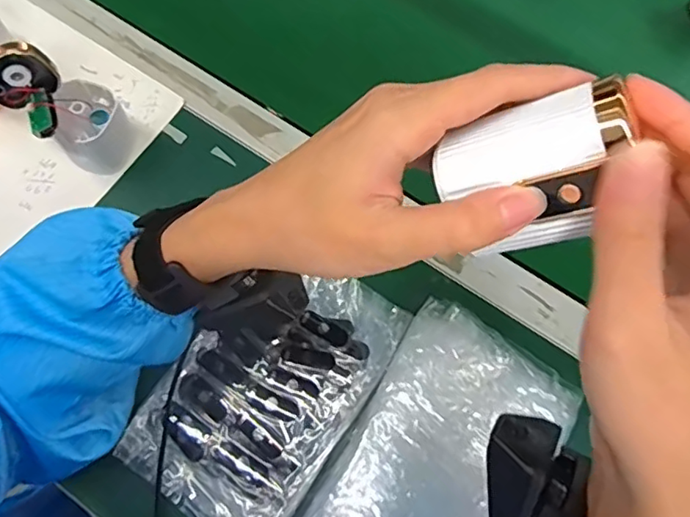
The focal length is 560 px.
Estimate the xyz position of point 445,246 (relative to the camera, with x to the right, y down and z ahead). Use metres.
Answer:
(0.037, -0.005, 0.216)

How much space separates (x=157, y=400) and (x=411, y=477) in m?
0.193

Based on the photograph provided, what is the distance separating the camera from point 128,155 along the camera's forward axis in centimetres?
48.7

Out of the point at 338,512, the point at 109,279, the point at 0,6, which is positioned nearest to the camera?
the point at 109,279

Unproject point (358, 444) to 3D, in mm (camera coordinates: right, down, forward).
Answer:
(8, 129, 413)

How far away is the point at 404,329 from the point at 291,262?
0.702 feet

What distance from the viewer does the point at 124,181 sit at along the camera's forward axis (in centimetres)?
47.4

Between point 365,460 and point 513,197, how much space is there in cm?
25.9

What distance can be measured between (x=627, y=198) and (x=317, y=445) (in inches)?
11.75

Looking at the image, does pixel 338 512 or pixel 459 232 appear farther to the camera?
pixel 338 512

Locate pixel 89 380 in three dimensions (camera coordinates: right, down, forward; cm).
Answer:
(-15.0, 7.0, 32.7)

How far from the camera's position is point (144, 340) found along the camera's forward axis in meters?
0.303

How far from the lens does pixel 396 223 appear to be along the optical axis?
0.223 m

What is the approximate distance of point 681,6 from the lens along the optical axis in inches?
23.12

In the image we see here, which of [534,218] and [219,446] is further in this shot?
[219,446]

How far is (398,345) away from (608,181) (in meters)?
0.268

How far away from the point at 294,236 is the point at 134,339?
120 millimetres

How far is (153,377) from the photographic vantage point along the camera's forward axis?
43.1 centimetres

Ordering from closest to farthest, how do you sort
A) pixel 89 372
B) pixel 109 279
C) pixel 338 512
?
pixel 109 279 < pixel 89 372 < pixel 338 512

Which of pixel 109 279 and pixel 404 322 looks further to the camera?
pixel 404 322

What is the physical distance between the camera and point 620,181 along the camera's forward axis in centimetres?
19.1

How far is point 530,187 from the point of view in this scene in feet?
0.703

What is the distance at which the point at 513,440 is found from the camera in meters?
0.275
